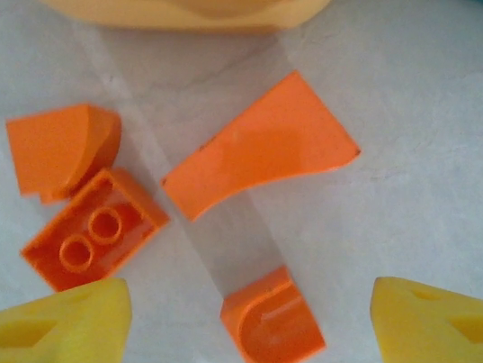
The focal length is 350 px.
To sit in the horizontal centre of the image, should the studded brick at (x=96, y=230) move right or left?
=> right
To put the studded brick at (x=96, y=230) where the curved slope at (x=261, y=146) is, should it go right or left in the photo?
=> right
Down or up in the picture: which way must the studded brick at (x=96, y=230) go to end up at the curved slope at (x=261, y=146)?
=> up
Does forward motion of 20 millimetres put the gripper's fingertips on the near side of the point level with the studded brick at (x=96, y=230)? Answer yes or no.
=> yes
